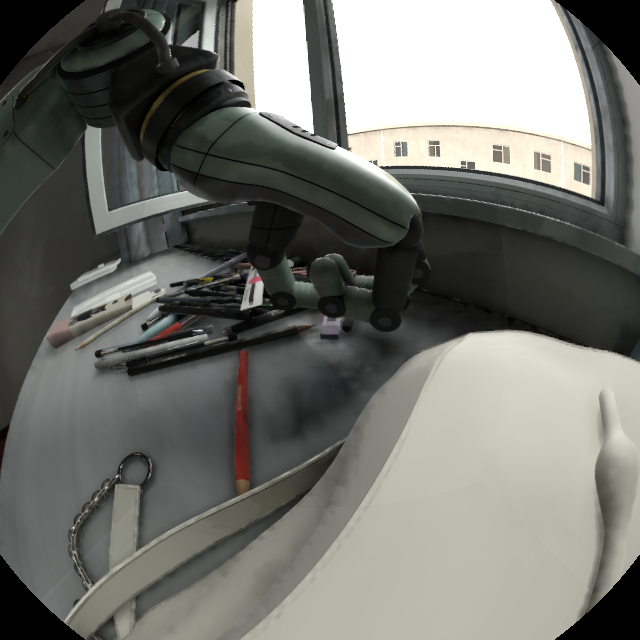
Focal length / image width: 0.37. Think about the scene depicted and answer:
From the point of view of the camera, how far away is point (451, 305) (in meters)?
0.23

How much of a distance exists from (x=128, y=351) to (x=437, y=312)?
309 mm

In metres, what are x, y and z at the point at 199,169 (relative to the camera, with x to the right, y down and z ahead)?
(-0.048, -0.060, 0.074)

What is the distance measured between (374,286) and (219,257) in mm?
472

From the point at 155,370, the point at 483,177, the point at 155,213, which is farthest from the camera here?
the point at 155,213

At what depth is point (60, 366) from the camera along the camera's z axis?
169 mm

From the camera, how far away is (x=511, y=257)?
0.18m

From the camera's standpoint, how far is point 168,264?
0.53 m

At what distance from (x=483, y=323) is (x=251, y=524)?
9.59 inches

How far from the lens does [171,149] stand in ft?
0.24

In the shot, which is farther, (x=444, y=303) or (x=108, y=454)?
(x=444, y=303)

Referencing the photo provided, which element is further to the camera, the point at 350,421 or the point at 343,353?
the point at 343,353

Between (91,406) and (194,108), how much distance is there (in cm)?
22.4

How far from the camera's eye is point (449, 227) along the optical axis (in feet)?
0.70

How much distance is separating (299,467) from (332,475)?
0.03 metres

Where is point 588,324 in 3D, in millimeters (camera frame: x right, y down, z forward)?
(272, 5, 131)

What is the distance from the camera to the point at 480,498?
22 millimetres

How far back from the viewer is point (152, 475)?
0.09 meters

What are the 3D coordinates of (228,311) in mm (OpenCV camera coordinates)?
(-85, -8, 212)

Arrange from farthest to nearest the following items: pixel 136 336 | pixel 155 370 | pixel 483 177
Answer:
pixel 483 177
pixel 136 336
pixel 155 370

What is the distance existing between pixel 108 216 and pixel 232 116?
27.88 inches

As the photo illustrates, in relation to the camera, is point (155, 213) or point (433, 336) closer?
point (433, 336)

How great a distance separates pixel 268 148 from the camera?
0.248ft
